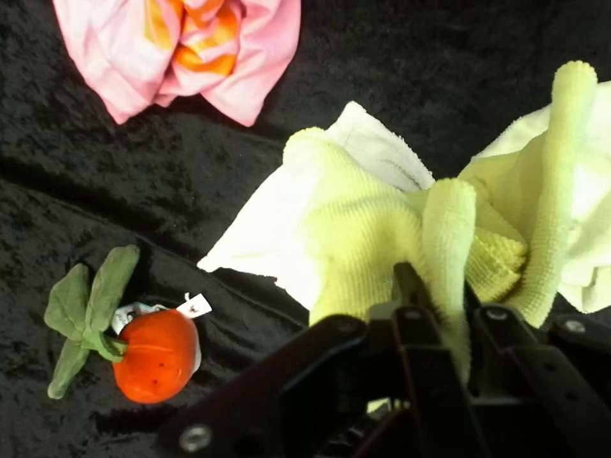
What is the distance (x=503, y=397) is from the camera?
0.100 metres

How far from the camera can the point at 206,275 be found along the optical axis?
0.447m

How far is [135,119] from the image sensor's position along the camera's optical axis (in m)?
0.417

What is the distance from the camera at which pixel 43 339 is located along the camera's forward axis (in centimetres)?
50.0

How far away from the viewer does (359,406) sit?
12.2cm

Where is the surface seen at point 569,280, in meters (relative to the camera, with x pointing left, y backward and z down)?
(-0.205, -0.347, 0.040)

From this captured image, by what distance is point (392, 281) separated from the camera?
16.6 cm

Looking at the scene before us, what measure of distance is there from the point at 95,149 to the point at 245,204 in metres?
0.141

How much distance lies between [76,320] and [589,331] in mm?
415

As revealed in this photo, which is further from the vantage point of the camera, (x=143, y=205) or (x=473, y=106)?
(x=143, y=205)

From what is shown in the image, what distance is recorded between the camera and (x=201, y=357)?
1.548 feet

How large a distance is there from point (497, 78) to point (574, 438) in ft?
1.114

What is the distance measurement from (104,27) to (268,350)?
0.306 m

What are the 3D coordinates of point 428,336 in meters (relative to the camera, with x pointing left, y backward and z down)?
(-0.031, -0.114, 0.027)

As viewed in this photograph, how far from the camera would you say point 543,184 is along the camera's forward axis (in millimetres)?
166

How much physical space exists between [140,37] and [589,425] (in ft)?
1.139

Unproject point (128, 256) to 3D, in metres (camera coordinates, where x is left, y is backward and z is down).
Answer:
(0.153, -0.420, 0.024)

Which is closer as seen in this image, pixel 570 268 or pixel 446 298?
pixel 446 298

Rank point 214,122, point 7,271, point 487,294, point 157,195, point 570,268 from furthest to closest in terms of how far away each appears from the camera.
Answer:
1. point 7,271
2. point 157,195
3. point 214,122
4. point 570,268
5. point 487,294

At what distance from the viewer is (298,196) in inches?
7.75

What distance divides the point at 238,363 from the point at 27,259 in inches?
8.98

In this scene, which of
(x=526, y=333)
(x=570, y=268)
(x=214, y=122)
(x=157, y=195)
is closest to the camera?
(x=526, y=333)

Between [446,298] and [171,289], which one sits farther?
[171,289]
